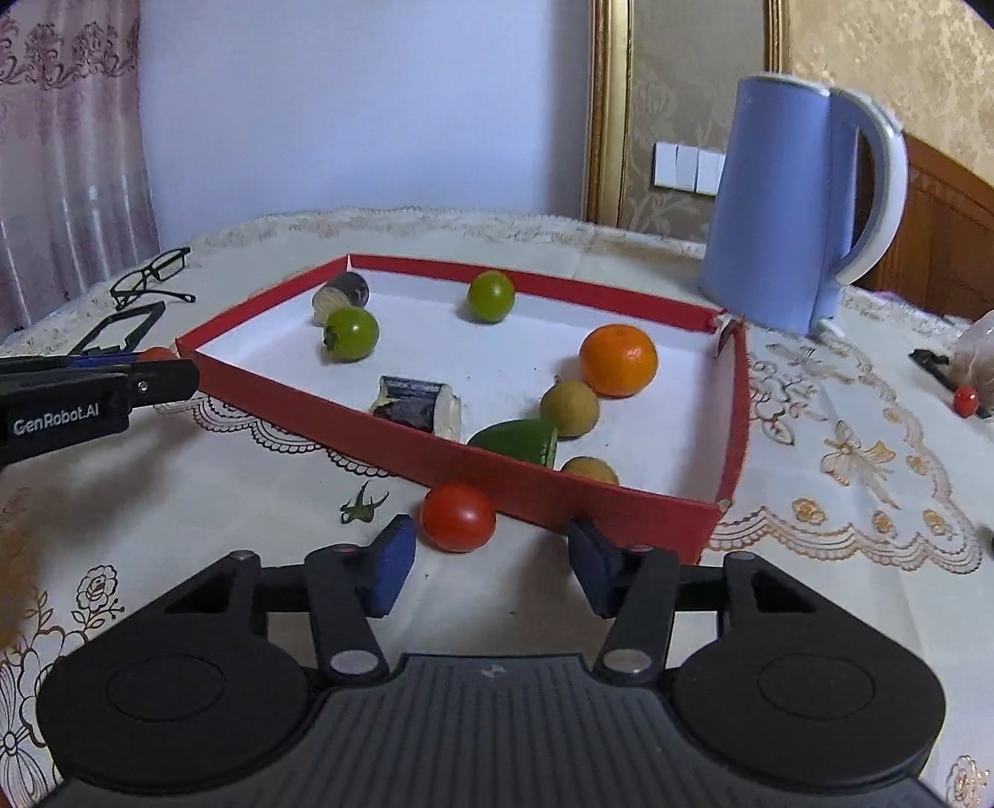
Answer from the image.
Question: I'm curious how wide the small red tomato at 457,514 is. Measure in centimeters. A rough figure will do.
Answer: ~3cm

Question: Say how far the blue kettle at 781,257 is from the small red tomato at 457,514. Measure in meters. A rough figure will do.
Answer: ~0.35m

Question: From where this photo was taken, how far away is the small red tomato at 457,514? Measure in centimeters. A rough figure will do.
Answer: ~16cm

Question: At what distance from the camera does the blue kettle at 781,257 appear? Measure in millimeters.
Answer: ~322mm

